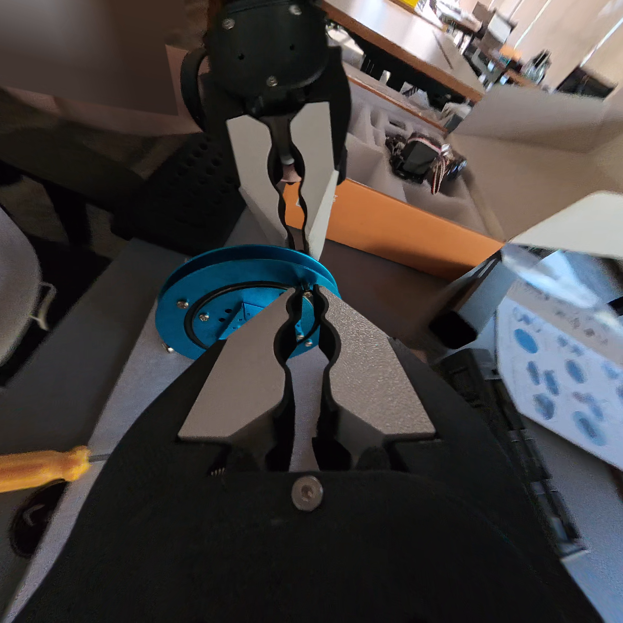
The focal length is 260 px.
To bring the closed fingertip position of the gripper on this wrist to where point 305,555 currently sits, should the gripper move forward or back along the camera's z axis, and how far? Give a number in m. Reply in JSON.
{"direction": "back", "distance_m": 0.111}

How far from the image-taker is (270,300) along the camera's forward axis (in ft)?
0.513

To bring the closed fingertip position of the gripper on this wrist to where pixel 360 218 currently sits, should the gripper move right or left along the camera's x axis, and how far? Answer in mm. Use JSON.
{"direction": "right", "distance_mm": 60}

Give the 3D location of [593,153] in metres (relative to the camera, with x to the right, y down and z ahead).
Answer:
(0.558, -0.312, 0.516)

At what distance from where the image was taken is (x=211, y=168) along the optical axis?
0.309m

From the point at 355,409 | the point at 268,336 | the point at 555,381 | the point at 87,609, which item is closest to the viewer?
the point at 87,609

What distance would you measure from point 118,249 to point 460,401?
127.2cm

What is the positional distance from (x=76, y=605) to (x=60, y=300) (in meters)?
0.390

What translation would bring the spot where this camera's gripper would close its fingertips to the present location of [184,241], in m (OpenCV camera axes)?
(-0.121, -0.055, 0.099)

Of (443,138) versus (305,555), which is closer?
(305,555)

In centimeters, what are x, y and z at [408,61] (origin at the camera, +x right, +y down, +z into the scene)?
(37.3, -96.5, 101.0)

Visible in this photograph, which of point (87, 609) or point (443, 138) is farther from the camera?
point (443, 138)

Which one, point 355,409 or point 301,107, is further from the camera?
point 301,107

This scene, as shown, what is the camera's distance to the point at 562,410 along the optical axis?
0.326 m

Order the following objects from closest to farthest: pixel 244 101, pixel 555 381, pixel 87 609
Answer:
1. pixel 87 609
2. pixel 244 101
3. pixel 555 381

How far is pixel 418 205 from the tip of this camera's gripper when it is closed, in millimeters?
314

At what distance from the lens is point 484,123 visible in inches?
19.81

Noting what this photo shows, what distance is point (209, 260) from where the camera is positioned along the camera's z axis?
0.445 ft

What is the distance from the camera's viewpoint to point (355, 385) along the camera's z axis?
77 millimetres

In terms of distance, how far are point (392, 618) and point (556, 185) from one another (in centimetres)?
62.1

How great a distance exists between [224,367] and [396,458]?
55 mm

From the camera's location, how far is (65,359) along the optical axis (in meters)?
0.185

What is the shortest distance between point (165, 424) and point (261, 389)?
0.083 feet

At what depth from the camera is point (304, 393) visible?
0.754 ft

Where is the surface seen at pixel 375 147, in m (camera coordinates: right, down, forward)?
(0.096, -0.245, 0.389)

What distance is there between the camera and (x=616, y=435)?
329 mm

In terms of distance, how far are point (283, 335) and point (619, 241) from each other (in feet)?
1.529
